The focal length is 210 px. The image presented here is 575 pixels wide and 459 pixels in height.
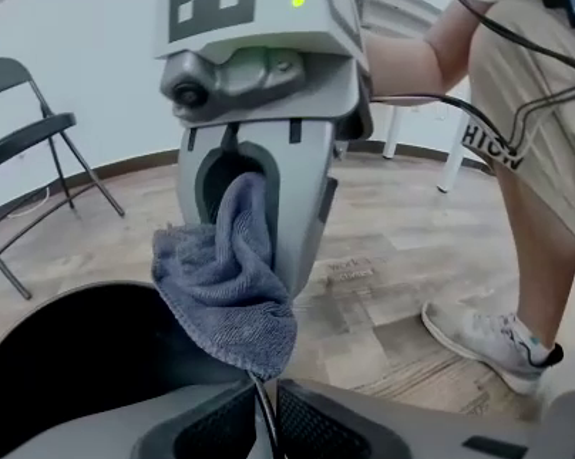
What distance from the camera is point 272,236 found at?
112mm

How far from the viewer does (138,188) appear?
90.7 cm

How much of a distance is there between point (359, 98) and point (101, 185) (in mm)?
907

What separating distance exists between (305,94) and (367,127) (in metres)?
0.046

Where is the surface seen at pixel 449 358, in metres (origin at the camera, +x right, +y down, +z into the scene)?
(0.318, 0.228, 0.313)

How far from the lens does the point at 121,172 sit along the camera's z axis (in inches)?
43.20

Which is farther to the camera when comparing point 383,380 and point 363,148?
point 363,148

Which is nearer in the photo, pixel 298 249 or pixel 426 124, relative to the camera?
pixel 298 249

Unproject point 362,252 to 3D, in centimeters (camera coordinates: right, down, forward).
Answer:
(19.6, 5.5, 54.9)

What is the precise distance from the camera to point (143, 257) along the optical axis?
50.4 cm

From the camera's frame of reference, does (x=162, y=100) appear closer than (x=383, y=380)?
No

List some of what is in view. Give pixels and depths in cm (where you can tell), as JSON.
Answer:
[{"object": "cloth", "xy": [228, 289], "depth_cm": 9.5}, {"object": "folding chair", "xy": [9, 155]}]

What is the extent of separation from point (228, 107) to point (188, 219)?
0.074 metres

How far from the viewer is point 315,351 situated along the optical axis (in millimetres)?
321

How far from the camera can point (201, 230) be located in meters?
0.118

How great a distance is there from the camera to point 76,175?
1.005 meters

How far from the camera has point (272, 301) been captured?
0.103 metres

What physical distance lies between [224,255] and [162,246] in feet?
0.157
